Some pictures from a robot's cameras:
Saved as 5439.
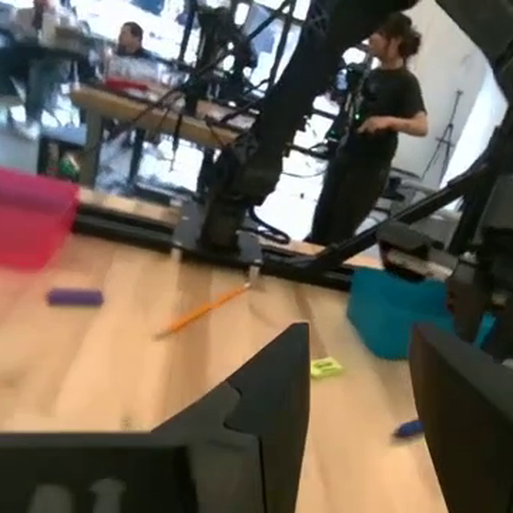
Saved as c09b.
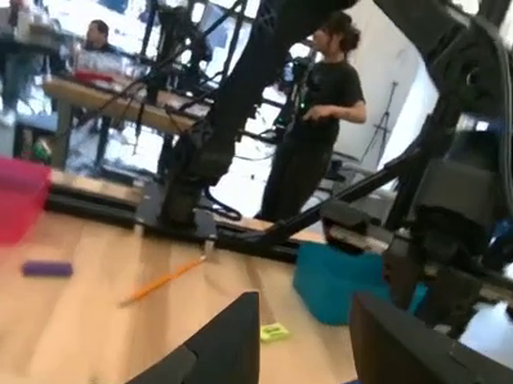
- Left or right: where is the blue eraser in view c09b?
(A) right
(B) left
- B
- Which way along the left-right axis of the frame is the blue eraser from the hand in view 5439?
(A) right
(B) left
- B
